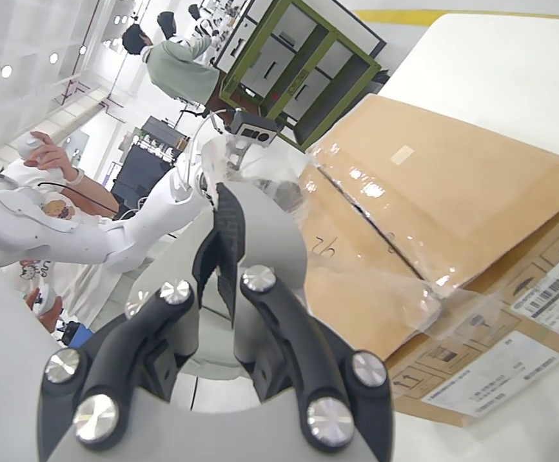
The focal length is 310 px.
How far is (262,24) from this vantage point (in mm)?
1494

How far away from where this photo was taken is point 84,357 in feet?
0.218

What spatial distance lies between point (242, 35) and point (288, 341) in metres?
2.009

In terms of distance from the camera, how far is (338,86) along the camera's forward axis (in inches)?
68.42

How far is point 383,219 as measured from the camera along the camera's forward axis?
32.2 cm

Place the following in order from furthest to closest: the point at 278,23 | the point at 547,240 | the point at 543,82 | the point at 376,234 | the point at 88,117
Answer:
the point at 88,117 > the point at 278,23 > the point at 543,82 > the point at 376,234 > the point at 547,240

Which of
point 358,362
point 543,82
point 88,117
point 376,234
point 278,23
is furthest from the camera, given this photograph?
point 88,117

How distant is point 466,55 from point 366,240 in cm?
47.2

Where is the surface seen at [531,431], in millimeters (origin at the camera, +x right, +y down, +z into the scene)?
(228, 182, 303)

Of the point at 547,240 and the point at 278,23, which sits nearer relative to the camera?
the point at 547,240

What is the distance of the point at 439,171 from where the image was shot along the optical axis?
29.4 centimetres

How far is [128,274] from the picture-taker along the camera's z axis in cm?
74.6

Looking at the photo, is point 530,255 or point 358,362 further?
point 530,255

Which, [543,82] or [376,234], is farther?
[543,82]

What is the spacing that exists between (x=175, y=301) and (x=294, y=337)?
31 mm

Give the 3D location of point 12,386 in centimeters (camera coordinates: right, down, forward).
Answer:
(-31.5, 18.8, 31.9)

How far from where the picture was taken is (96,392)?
0.058 meters

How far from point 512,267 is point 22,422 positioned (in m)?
0.504

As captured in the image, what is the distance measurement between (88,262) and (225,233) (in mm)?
613

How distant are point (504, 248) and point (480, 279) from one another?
29 mm

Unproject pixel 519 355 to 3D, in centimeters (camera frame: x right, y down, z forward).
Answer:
(19.8, 10.4, 28.2)

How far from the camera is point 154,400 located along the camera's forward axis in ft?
0.201

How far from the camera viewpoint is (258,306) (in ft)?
0.267
